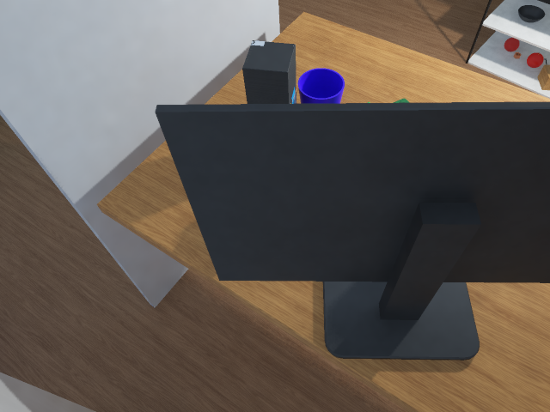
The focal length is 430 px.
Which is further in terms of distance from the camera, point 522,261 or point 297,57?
point 297,57

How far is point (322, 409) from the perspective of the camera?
114.8 centimetres

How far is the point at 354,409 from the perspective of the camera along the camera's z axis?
1.143m

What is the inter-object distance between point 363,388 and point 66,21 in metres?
1.079

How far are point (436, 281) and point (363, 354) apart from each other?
6.44 inches

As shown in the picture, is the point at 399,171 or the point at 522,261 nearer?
the point at 399,171

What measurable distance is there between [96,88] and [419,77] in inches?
25.79

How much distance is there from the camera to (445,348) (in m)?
0.607

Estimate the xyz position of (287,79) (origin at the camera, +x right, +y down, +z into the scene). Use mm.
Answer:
(20, -197, 674)

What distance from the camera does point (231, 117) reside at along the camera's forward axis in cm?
34.0

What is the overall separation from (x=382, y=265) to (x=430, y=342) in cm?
16.1

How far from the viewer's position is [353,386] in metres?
1.175

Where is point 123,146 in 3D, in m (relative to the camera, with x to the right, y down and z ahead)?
(-0.312, -0.123, 0.903)

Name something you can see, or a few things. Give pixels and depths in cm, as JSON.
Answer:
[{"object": "monitor", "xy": [414, 205], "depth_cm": 43.2}]

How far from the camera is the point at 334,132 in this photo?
0.350 m

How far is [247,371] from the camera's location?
1214 millimetres

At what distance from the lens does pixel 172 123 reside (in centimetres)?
34.8

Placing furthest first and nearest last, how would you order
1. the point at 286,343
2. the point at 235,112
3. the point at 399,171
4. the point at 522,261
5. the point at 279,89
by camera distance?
the point at 286,343 → the point at 279,89 → the point at 522,261 → the point at 399,171 → the point at 235,112
